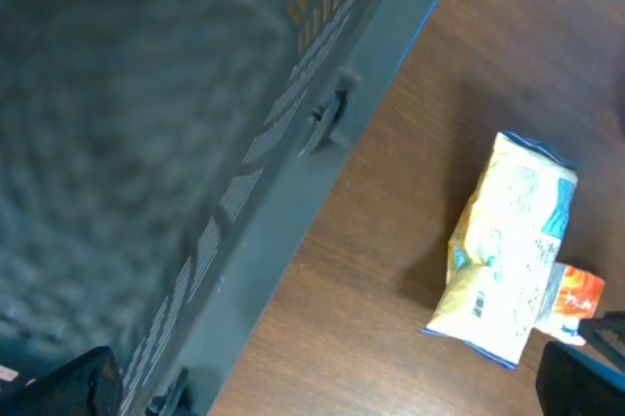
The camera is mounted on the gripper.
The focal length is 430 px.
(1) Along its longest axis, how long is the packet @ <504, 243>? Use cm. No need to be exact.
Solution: 21 cm, roughly.
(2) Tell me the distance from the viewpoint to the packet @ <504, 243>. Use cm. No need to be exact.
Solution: Somewhere near 42 cm.
